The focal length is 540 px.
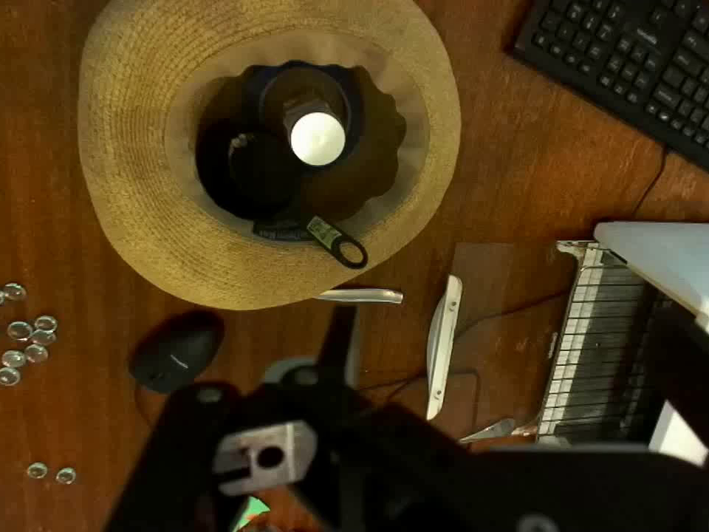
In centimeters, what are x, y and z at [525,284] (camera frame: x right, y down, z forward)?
(20.5, 2.3, 63.4)

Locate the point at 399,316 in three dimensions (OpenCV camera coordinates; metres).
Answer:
(0.053, 0.059, 0.627)

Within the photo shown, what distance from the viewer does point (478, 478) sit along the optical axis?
0.076 metres

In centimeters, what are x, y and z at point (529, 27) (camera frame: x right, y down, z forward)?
(16.6, -22.5, 50.1)

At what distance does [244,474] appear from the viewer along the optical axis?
0.115 metres

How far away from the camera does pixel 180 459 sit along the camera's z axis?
0.092m

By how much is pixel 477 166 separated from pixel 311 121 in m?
0.219

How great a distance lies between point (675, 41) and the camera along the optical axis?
1.729 ft

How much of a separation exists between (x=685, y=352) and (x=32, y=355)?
24.08 inches

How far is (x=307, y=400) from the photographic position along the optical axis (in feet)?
0.358

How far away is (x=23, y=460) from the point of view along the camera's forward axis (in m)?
0.634

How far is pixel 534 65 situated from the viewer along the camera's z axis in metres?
0.518

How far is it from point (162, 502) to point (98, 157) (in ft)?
1.158

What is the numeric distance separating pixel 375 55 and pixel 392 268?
24.6 centimetres

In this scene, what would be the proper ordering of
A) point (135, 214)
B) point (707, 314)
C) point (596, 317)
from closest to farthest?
1. point (135, 214)
2. point (707, 314)
3. point (596, 317)

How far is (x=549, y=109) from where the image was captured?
21.66 inches

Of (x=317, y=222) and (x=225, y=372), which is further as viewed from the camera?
(x=225, y=372)

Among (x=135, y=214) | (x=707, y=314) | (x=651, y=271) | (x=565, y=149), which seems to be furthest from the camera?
(x=565, y=149)

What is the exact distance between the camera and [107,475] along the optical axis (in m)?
0.660

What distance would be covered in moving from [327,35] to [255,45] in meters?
0.054

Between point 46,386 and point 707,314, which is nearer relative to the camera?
point 707,314

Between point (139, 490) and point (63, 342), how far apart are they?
1.840 feet

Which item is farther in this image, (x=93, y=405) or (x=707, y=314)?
(x=93, y=405)
